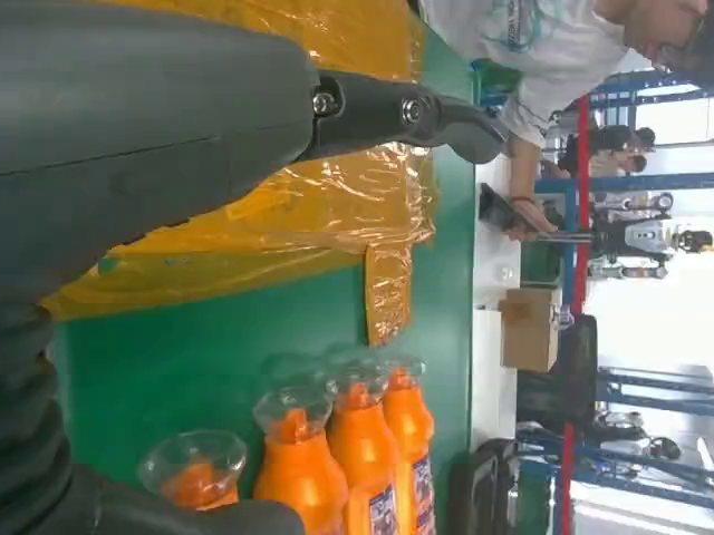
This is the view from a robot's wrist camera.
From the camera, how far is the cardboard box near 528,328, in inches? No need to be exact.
47 in

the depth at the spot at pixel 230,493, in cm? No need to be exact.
31 cm

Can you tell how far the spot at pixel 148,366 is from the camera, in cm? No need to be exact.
30 cm

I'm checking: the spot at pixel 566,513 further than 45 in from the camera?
yes

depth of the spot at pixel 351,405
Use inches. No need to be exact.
18 in

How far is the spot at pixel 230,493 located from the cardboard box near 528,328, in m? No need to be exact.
1.02 m

